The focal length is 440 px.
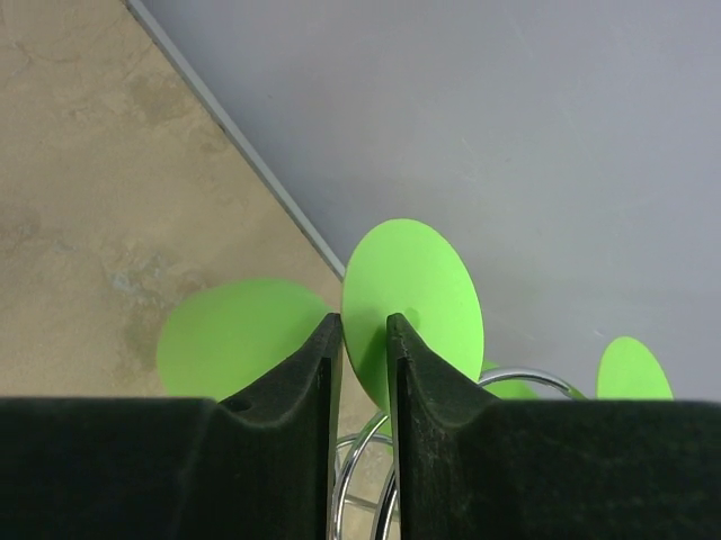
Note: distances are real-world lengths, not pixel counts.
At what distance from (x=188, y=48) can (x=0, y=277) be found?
265 mm

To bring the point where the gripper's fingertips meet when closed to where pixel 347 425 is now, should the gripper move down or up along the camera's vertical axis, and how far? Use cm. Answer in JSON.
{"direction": "down", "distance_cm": 12.5}

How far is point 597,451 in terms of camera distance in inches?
1.25

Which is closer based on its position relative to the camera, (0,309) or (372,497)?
(0,309)

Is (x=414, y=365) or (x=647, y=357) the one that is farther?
(x=647, y=357)

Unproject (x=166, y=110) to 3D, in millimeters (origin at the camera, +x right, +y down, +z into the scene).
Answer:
(-171, -140, 371)

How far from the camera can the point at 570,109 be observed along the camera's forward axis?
0.294m

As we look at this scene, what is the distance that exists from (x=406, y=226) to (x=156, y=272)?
24.5 cm

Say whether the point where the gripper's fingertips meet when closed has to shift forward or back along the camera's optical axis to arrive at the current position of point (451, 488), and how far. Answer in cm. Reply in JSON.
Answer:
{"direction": "back", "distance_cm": 9.9}

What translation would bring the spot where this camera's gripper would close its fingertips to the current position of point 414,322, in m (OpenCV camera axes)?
(0.018, 0.001, 0.015)

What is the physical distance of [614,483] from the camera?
0.100 ft

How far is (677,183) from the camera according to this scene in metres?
0.289

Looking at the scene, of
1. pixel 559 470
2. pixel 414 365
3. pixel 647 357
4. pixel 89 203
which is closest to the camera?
pixel 559 470

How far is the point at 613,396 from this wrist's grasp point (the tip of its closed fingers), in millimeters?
137

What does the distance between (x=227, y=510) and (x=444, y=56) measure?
0.334 metres

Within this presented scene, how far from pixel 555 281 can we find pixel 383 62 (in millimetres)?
236

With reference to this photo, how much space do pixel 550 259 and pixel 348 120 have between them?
0.701 ft

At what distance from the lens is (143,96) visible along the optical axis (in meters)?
0.362

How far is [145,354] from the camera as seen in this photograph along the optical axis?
0.323m

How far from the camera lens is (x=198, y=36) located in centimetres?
41.1

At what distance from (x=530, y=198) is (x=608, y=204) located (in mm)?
57

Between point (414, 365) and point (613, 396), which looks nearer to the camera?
point (414, 365)

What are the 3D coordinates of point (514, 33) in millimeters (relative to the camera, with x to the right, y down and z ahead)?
(94, -156, 280)

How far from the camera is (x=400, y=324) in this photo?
0.130 metres

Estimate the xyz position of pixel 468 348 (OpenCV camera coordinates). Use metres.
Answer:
(0.040, 0.029, 0.175)

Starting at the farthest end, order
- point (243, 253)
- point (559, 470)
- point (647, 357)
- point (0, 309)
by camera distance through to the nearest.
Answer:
point (243, 253)
point (0, 309)
point (647, 357)
point (559, 470)

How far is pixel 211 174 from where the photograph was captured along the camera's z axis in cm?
38.4
